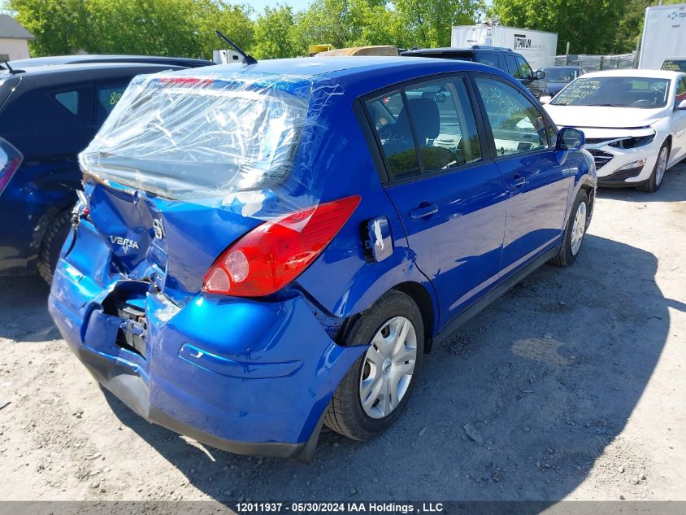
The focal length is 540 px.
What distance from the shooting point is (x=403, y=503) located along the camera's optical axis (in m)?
2.37

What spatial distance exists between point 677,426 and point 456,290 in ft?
4.40

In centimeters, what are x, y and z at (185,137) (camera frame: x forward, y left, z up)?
(255, 75, 57)

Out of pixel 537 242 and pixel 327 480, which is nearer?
pixel 327 480

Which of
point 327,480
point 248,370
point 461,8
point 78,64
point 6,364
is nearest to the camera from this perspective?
point 248,370

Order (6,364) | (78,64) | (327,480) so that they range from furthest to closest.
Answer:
1. (78,64)
2. (6,364)
3. (327,480)

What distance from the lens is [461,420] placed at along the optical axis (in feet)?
9.53

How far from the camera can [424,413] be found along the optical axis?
9.72 feet

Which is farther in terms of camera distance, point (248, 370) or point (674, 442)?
point (674, 442)

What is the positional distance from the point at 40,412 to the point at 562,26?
45452 mm

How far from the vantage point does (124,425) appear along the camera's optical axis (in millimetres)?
2870

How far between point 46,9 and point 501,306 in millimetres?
46814

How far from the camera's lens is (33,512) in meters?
2.32

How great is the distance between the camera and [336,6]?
43062 millimetres

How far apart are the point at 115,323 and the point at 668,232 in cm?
582

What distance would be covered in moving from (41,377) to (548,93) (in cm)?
1484

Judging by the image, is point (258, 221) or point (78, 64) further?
point (78, 64)

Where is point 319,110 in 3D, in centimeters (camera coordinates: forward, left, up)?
(231, 10, 63)

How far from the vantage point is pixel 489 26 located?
77.9ft

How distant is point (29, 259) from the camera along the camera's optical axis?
406 cm

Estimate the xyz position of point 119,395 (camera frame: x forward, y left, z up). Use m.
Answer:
(2.44, 1.01, -0.63)

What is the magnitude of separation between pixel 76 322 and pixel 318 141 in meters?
1.44

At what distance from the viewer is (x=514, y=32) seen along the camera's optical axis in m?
25.1
